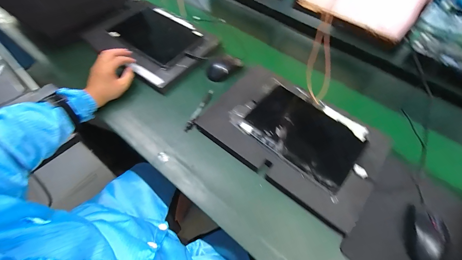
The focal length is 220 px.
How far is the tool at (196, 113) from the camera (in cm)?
55.7
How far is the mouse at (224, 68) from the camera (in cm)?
62.3
